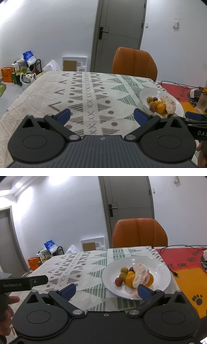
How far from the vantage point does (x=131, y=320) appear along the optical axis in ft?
0.161

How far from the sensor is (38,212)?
1555 mm

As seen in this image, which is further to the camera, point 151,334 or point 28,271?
point 28,271

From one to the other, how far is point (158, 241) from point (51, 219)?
1.935 m

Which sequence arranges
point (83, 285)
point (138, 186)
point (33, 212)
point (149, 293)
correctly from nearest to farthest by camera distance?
point (149, 293) < point (83, 285) < point (138, 186) < point (33, 212)

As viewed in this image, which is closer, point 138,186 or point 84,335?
point 84,335

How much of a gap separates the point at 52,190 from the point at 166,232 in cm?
221.8

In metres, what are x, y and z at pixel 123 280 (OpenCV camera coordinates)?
(0.052, 0.056, 0.275)

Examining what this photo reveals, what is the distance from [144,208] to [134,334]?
5.883 ft

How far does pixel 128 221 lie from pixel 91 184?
1.247 meters

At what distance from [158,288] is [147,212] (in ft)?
5.360

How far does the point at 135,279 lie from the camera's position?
230mm

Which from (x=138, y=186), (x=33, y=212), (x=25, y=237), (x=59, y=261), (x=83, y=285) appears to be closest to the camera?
(x=83, y=285)

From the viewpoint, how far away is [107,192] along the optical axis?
134.5 centimetres

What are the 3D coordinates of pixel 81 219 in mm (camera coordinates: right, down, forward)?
(-446, -763, 1612)

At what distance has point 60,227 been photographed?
170.5 cm

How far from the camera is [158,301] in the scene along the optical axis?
0.069m

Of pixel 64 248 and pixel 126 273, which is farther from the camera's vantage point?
pixel 64 248

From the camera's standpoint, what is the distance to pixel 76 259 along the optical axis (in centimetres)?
50.4

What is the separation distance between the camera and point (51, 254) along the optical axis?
5.708ft

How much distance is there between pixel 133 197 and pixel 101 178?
2.144 ft

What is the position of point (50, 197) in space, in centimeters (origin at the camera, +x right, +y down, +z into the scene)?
(-115.3, -131.0, 140.8)

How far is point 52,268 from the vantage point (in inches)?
17.93
